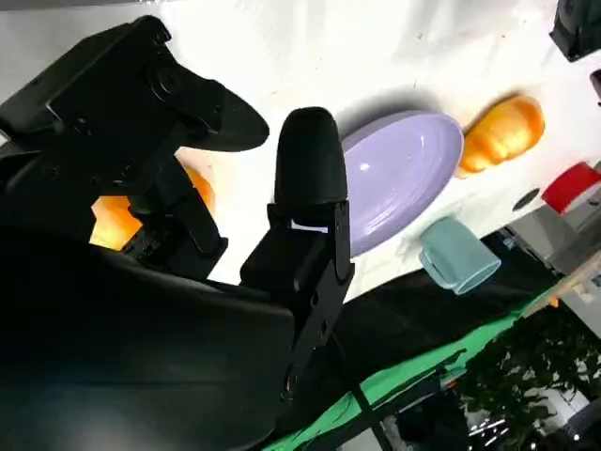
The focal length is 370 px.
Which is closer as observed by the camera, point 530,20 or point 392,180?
point 530,20

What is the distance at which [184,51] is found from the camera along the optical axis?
0.187 m

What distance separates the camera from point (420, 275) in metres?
1.054

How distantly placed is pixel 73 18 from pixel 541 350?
4.755 meters

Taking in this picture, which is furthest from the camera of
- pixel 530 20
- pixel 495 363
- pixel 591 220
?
pixel 495 363

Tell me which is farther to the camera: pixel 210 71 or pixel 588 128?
pixel 588 128

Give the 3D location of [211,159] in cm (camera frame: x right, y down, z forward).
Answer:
(-6.1, -4.8, 25.1)

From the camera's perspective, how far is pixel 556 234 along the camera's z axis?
2.026 meters

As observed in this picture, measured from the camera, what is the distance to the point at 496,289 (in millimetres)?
1056

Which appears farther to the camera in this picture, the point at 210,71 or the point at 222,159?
the point at 222,159

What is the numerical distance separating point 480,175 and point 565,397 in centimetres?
478.7

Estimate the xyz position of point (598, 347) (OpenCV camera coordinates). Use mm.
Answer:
(2966, 1180, 3627)

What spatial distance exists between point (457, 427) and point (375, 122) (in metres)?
4.030

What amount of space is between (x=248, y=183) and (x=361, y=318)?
29.76 inches

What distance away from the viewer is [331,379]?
34.55 inches

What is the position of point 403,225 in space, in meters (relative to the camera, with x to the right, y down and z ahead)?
(0.119, -0.003, 0.428)

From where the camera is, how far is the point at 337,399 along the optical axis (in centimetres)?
85.4

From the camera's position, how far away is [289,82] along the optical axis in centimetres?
23.3

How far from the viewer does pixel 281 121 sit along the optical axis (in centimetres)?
25.4

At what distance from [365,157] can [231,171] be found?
4.95 inches

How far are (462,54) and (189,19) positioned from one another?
22.0 cm

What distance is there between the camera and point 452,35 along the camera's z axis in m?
0.270

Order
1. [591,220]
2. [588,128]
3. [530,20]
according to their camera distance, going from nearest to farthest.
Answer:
[530,20], [588,128], [591,220]
